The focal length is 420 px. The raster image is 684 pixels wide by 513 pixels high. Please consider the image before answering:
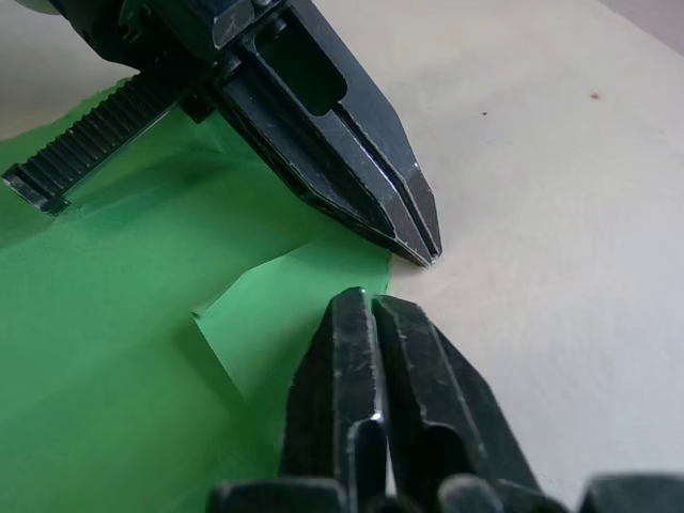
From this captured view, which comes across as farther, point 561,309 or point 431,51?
point 431,51

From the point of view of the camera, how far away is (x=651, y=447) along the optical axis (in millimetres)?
101

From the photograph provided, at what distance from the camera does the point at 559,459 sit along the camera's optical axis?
0.318 feet

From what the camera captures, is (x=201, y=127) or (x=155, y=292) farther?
(x=201, y=127)

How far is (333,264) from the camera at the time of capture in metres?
0.117

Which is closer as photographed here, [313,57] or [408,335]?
[408,335]

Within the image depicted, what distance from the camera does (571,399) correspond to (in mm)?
105

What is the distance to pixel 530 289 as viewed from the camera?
4.74 inches

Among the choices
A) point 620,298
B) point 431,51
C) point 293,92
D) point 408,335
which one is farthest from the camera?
point 431,51

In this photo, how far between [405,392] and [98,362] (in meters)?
0.074

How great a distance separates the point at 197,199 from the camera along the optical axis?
4.83 inches

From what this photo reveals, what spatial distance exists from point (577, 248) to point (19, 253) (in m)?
0.160

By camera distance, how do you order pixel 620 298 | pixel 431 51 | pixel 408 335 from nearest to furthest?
pixel 408 335 < pixel 620 298 < pixel 431 51

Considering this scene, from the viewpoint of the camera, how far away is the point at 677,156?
0.158m

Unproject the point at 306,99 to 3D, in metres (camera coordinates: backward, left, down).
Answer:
(-0.101, 0.009, -0.037)

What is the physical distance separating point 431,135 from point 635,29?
13.8 cm

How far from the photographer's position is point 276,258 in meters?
0.115

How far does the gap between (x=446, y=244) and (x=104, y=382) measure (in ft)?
0.317

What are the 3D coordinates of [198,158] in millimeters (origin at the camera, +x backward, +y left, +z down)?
(-130, 45, -29)

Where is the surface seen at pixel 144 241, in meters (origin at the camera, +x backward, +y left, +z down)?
(-0.114, 0.054, -0.003)

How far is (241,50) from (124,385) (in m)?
0.081

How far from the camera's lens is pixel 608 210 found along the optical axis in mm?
139

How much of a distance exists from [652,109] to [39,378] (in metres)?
0.229
